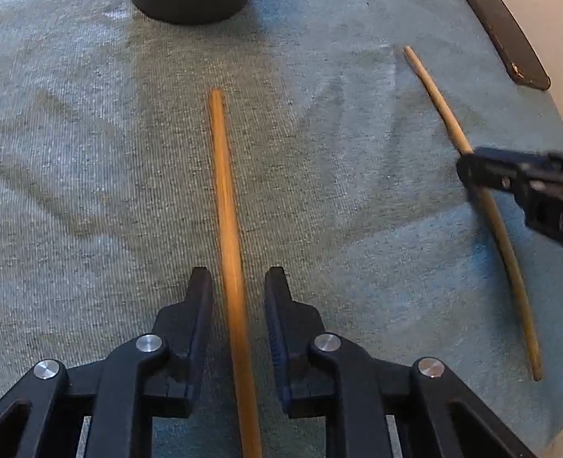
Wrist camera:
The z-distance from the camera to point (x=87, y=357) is 10.8 cm.
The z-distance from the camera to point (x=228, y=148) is 14.4 cm.
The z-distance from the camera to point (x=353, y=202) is 15.6 cm.
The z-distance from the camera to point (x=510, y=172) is 14.3 cm.
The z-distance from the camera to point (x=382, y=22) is 20.0 cm.
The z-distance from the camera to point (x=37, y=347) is 10.2 cm.
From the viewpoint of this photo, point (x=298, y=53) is 16.9 cm away.
